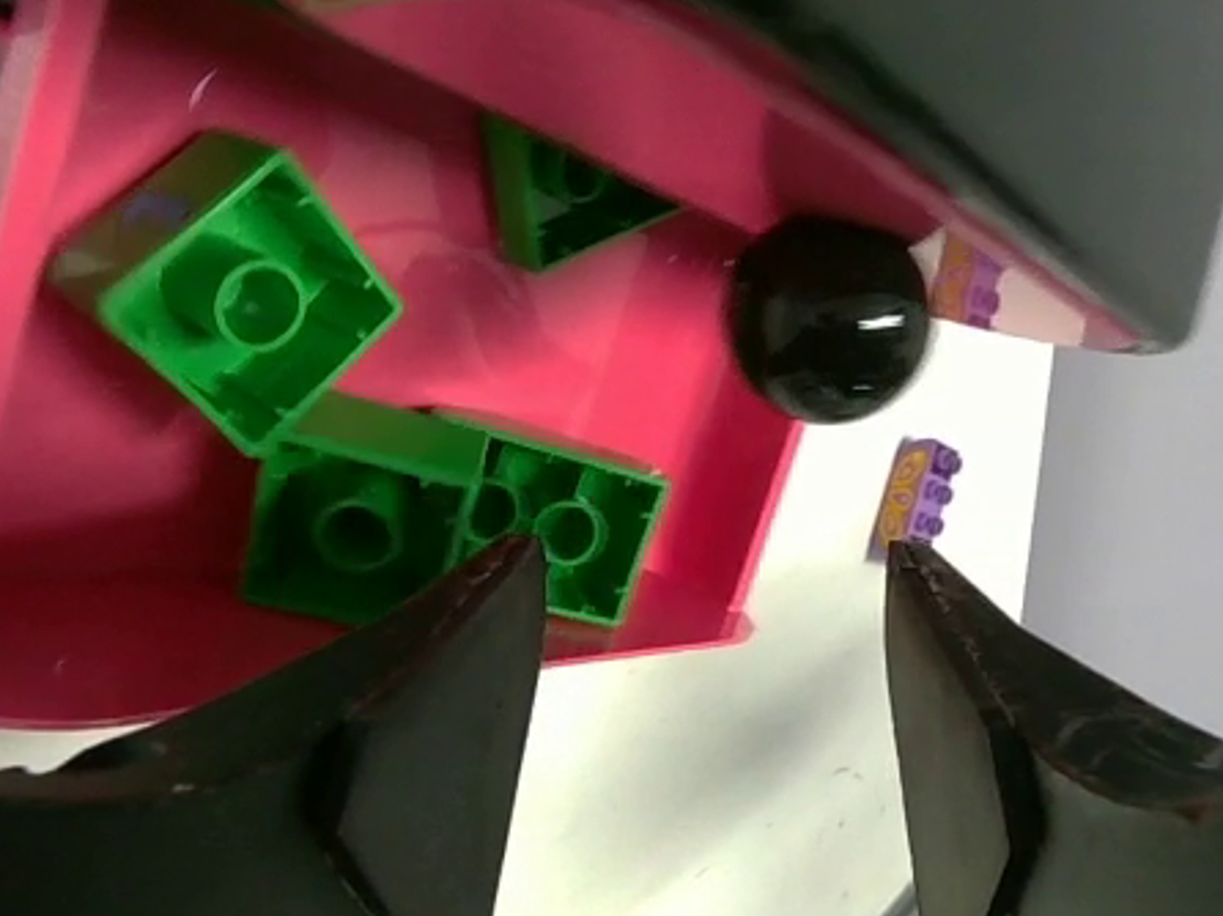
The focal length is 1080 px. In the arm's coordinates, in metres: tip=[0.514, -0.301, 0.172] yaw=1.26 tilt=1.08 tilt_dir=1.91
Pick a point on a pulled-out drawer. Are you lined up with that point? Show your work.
Pulled-out drawer: pixel (17, 212)
Spot straight below the gripper: (452, 486)
Gap right in the image ≈ -0.060 m
Gap up in the image ≈ 0.051 m
Image right, in the arm's axes = (cos(yaw), sin(yaw)) = (cos(1.26), sin(1.26)) = (0.306, 0.952)
Image up, in the arm's axes = (-sin(yaw), cos(yaw)) = (-0.952, 0.306)
Move = gap right × image right + gap up × image up = -0.060 × (0.306, 0.952) + 0.051 × (-0.952, 0.306) = (-0.067, -0.042) m
Goal = tip + move = (0.514, -0.301) + (-0.067, -0.042) = (0.447, -0.343) m
Distance to move = √((-0.067)² + (-0.042)²) = 0.079 m
Lined up (within 0.02 m)? 0.079 ≥ 0.02, so no
